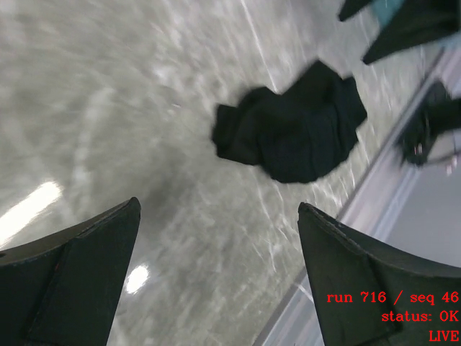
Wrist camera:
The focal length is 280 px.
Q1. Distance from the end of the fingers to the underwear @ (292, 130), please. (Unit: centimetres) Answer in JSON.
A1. {"answer_cm": 19.4}

